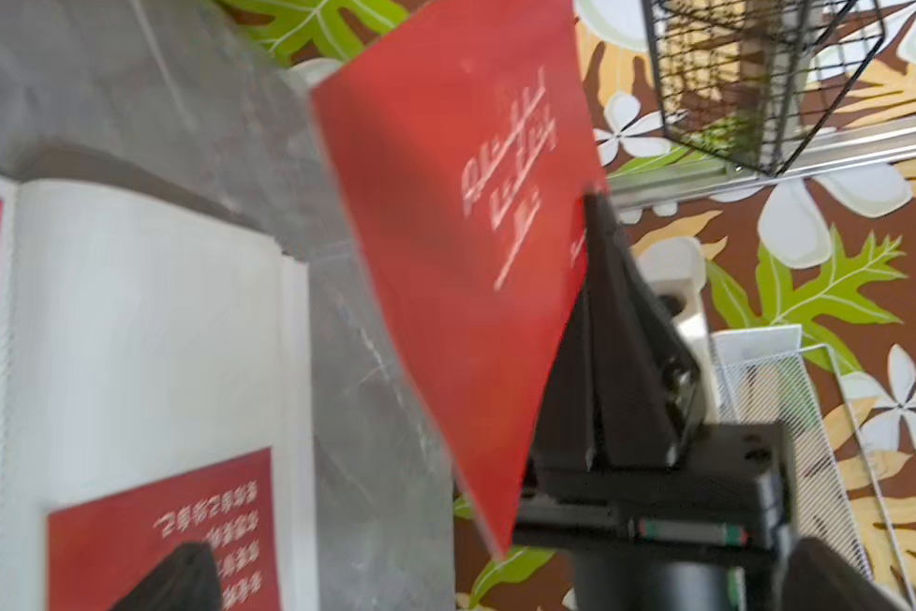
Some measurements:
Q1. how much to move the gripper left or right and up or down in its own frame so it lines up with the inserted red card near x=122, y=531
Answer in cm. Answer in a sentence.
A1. It's 16.3 cm left and 14.9 cm down in the gripper's frame.

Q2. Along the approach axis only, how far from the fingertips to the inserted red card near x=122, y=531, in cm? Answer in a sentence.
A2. The forward distance from the fingertips along the approach axis to the inserted red card near x=122, y=531 is 12.7 cm.

